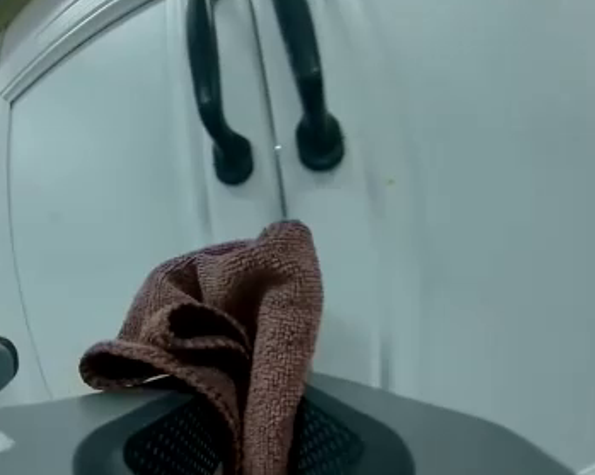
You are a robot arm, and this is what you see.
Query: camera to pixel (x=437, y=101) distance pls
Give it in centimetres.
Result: 9.5 centimetres
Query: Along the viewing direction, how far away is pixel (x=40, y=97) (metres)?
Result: 0.131 metres
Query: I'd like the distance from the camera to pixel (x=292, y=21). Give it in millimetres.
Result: 75 millimetres
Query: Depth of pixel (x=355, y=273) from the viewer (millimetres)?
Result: 103 millimetres
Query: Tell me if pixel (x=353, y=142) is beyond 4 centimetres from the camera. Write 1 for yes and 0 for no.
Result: 1
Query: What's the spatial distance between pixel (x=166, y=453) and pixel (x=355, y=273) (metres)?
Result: 0.090 metres
